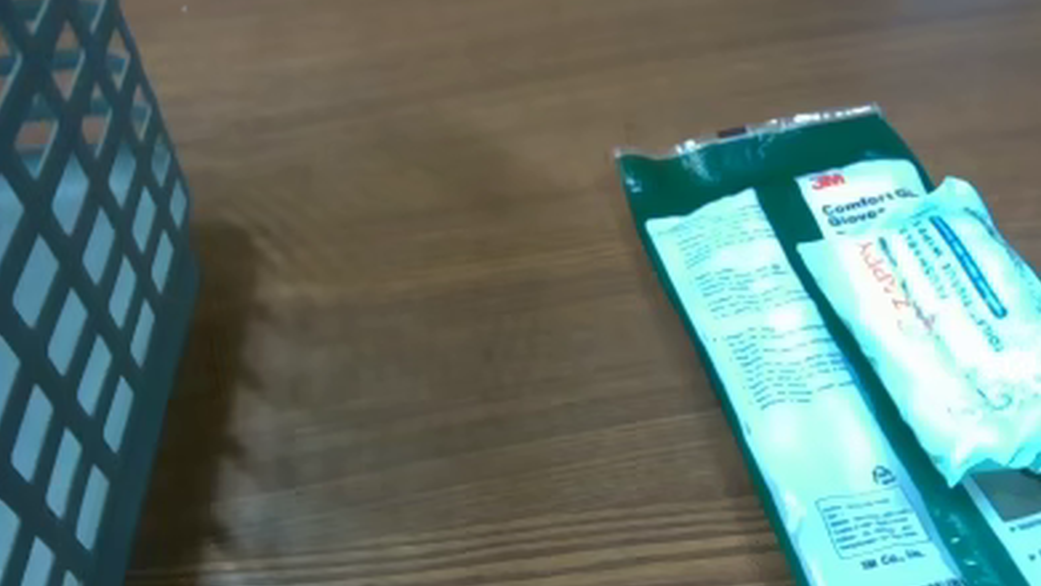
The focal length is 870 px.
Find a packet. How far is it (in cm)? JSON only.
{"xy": [1005, 384], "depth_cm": 29.6}
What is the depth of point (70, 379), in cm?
26.1
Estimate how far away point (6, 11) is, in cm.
23.2
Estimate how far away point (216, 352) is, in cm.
38.0
